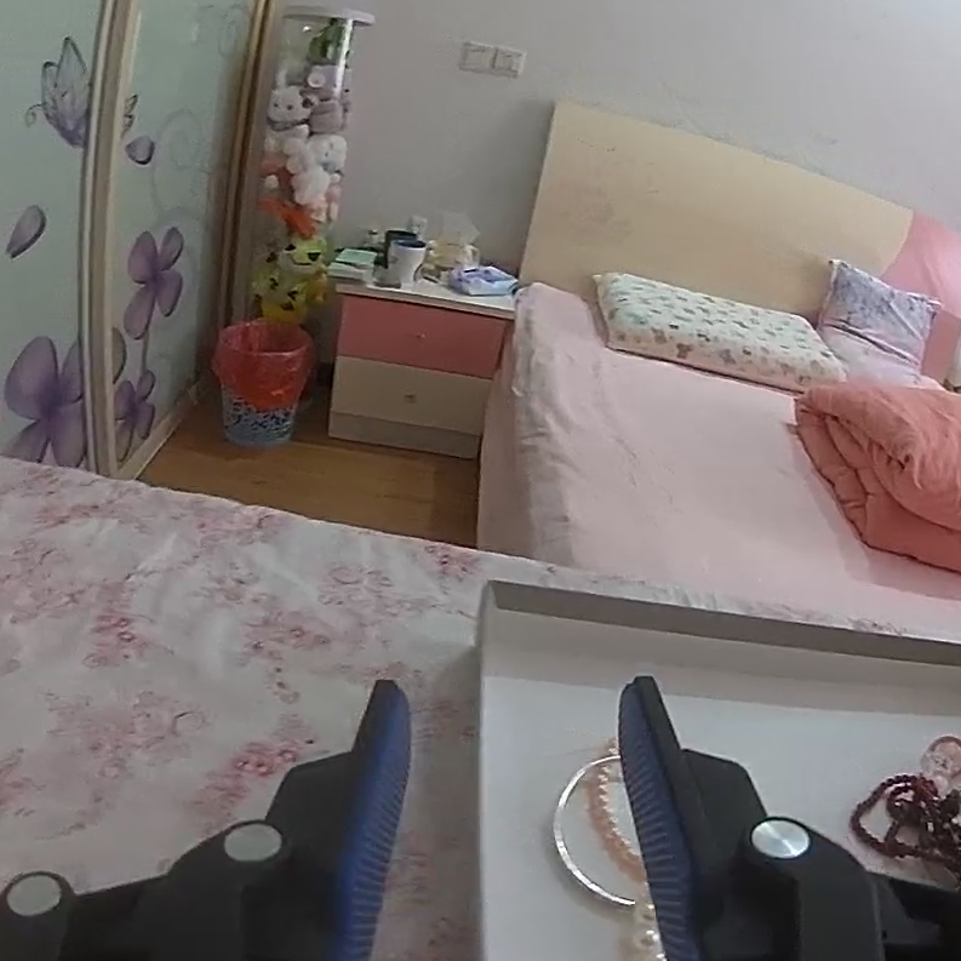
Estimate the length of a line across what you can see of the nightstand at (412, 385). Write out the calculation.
True size ~ 46.2 cm
Edge pixels: (403, 447), (428, 281)
Size in pixels = sqrt((428 - 403)**2 + (447 - 281)**2) = 168 px
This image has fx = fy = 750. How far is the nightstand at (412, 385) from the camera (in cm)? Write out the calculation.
Depth = focal length * true size / size in pixels = 750 * 46.2 / 168 = 206.2 cm
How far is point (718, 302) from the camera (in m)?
2.027
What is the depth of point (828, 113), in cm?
192.4
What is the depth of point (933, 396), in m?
1.333
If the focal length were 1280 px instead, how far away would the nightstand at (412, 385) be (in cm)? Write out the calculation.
Depth = focal length * true size / size in pixels = 1280 * 46.2 / 168 = 352.0 cm
